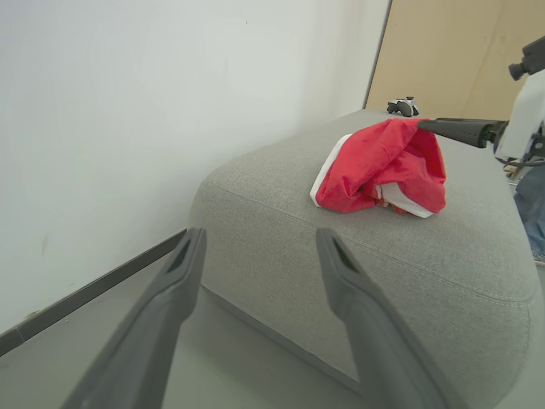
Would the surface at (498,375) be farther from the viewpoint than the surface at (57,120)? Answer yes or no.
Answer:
No
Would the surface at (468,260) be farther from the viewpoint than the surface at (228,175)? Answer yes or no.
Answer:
No
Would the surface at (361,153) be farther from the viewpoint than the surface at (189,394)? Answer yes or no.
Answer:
No
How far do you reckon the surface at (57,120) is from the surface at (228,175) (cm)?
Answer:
32.6 cm
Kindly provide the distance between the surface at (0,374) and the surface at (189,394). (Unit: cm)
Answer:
37.2 cm
